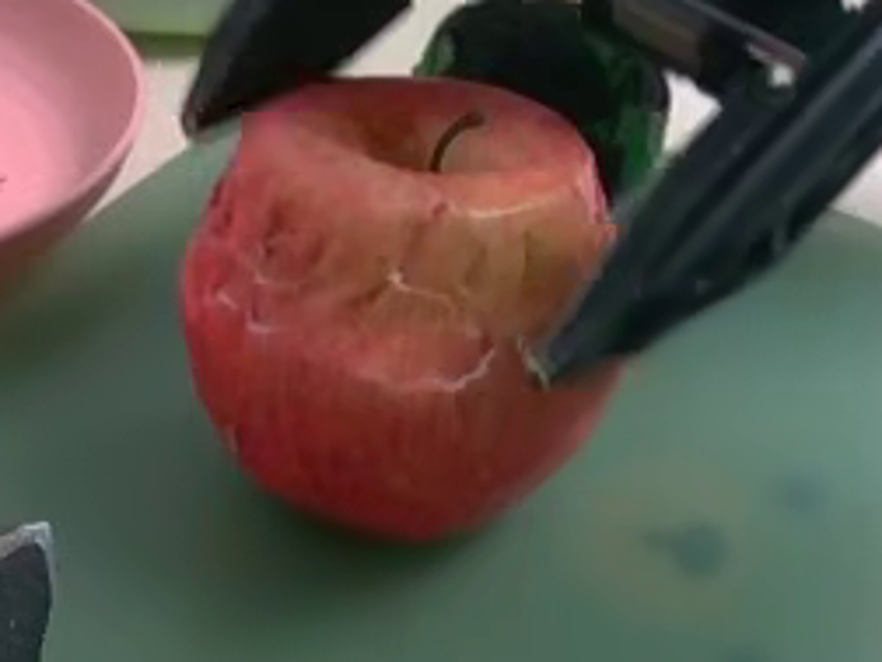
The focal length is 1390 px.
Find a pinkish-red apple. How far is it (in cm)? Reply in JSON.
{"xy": [393, 309], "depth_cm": 20.5}
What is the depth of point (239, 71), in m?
0.236
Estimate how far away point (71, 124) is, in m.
0.339
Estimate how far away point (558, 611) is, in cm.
24.0
